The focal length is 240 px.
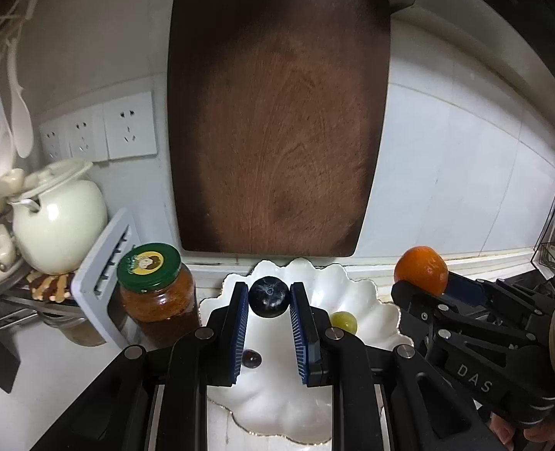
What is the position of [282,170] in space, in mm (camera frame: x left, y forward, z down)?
(-7, 290, -68)

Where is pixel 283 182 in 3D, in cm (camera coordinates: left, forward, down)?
(-0.8, 29.8, -5.4)

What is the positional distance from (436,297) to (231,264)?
0.34 metres

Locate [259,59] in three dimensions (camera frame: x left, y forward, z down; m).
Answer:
(0.019, 0.218, -0.186)

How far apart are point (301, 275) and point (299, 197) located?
0.14m

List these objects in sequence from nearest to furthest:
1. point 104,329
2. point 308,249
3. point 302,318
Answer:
point 302,318, point 104,329, point 308,249

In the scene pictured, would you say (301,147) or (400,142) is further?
(400,142)

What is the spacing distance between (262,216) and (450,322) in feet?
0.86

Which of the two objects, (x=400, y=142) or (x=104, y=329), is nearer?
(x=104, y=329)

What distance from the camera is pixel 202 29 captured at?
192 mm

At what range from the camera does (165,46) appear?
0.21 m

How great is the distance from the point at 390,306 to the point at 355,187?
181 mm

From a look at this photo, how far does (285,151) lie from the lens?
0.28 m

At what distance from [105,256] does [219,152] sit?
19.3 centimetres

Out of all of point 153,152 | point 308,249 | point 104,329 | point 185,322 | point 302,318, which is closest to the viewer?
point 302,318

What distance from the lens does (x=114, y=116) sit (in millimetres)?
251

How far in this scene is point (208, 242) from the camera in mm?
339

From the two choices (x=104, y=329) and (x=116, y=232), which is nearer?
(x=104, y=329)

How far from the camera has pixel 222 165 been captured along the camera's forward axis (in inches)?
11.10

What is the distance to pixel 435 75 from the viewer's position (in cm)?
24.3

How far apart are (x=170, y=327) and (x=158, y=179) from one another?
208 millimetres

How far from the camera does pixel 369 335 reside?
311 mm

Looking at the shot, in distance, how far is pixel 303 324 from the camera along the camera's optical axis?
8.2 cm
